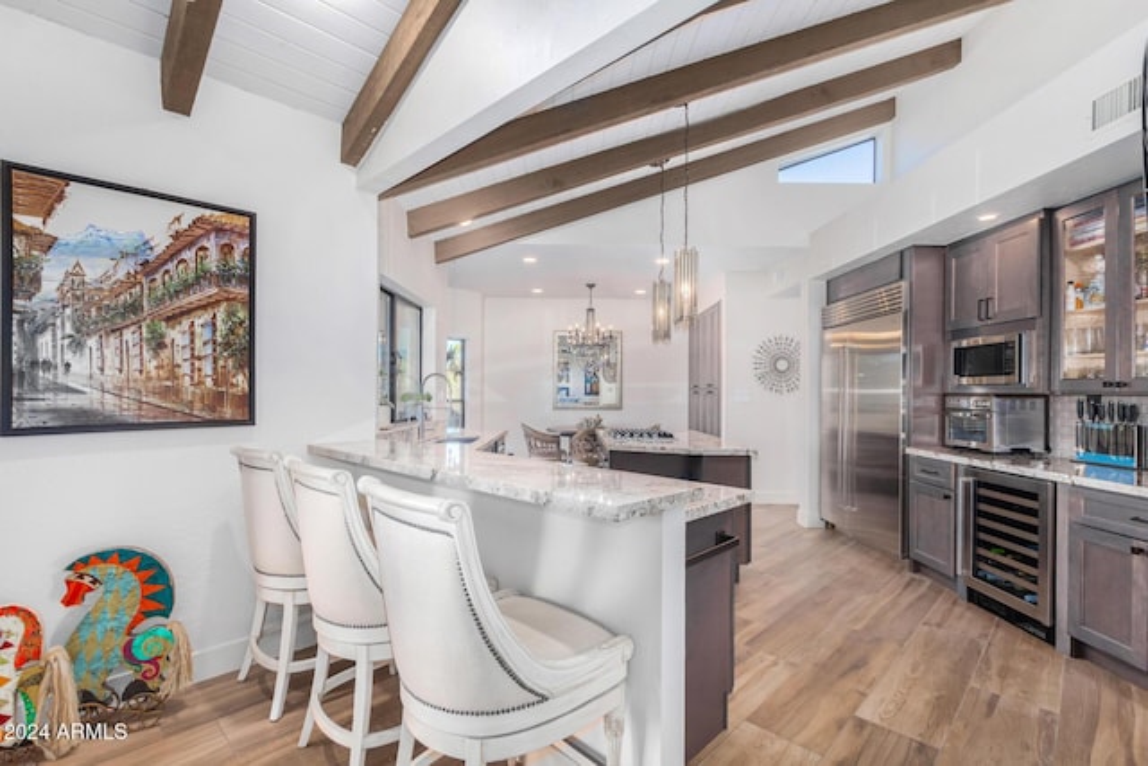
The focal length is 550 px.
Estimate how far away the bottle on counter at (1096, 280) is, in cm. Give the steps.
Edges: (1097, 254), (1097, 306)
True size ≈ 28.1 cm
Size in pixels = 306 − 254 = 52 px
Depth = focal length × true size / size in pixels = 550 × 28.1 / 52 = 297.2 cm
